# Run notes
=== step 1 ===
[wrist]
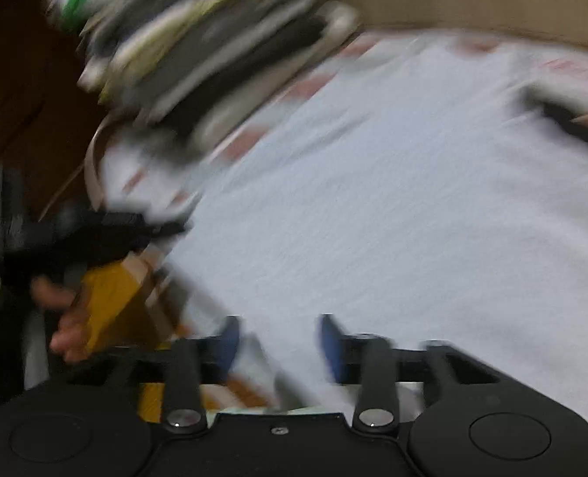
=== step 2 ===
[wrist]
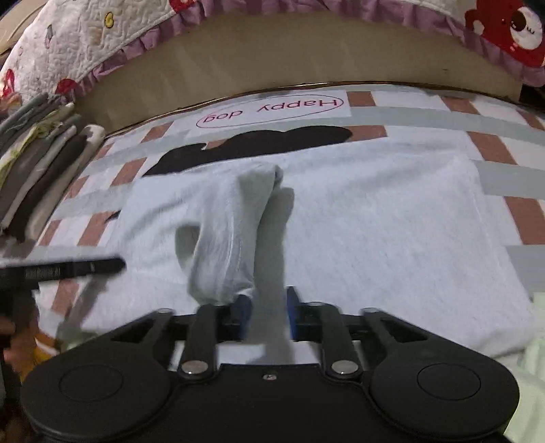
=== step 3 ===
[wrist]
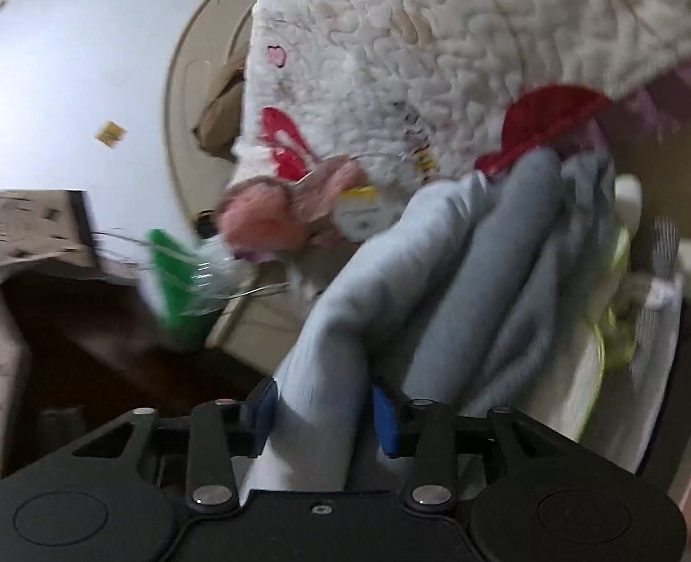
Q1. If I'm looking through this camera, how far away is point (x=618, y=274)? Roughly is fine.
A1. approximately 19 cm

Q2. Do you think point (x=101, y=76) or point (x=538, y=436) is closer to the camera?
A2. point (x=538, y=436)

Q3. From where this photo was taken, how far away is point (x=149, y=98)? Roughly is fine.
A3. approximately 92 cm

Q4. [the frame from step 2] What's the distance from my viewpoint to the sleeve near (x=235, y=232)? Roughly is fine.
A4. approximately 17 cm

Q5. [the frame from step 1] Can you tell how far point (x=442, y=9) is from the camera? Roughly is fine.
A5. approximately 34 cm

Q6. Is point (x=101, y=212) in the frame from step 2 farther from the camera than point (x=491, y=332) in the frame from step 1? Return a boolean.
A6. true

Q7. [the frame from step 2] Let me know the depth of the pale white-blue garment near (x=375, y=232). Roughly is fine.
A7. approximately 20 cm

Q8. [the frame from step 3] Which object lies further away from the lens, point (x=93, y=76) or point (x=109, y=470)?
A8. point (x=93, y=76)

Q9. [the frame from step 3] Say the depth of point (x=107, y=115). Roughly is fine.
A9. approximately 89 cm

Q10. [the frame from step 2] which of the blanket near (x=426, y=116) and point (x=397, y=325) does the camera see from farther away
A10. the blanket near (x=426, y=116)

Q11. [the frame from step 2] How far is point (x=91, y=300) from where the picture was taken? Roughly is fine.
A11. approximately 24 cm

